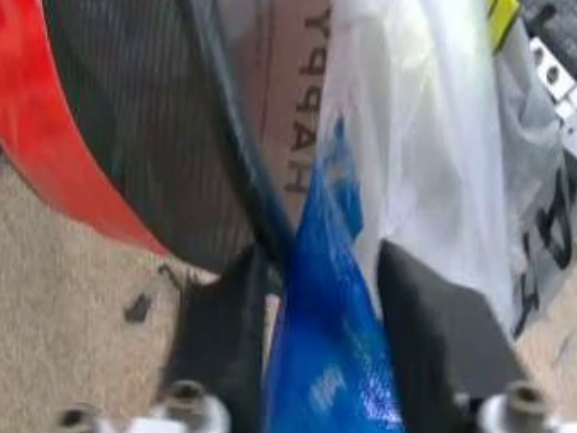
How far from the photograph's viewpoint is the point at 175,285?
539 mm

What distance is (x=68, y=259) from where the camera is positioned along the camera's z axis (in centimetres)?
49.0

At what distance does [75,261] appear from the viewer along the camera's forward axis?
49.2 centimetres

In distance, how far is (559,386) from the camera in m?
0.847

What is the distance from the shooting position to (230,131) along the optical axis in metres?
0.122

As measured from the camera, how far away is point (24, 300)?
17.94 inches

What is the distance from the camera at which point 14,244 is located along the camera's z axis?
469 mm

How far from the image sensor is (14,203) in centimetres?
48.1
